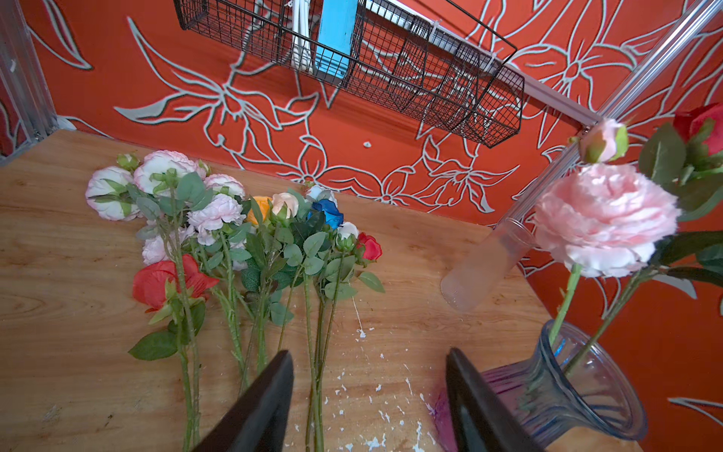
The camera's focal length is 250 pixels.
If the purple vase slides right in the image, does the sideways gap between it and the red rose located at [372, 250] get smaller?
no

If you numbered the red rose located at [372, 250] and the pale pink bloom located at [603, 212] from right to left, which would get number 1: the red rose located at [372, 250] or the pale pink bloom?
the pale pink bloom

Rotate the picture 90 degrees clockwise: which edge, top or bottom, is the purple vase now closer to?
bottom

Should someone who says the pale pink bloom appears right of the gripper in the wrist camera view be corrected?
no

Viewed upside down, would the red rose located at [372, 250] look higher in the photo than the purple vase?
no

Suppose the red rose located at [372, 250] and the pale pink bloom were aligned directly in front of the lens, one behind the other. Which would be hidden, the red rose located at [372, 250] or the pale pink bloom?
the red rose

